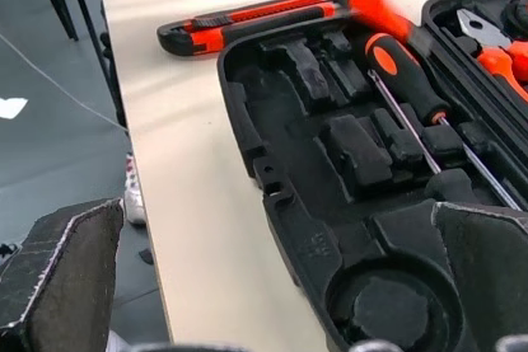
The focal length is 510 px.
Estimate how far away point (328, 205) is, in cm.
27.3
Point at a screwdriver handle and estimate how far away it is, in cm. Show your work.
Position in the image: (389, 57)
Endpoints: (390, 90), (419, 66)
Span in pixels = √((419 - 390)² + (90 - 66)²) = 38 px
Real span ≈ 2.4 cm
Depth = focal length × real span / span in pixels = 510 × 2.4 / 38 = 32.2 cm
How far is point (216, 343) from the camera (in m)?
0.237
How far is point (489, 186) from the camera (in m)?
0.263
